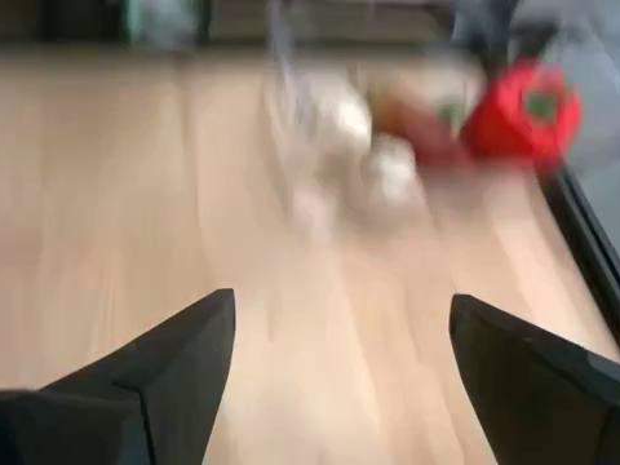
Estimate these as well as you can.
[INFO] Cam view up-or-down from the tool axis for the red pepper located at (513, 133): up
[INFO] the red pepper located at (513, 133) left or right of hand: right
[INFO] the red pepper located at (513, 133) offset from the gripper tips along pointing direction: 208 mm
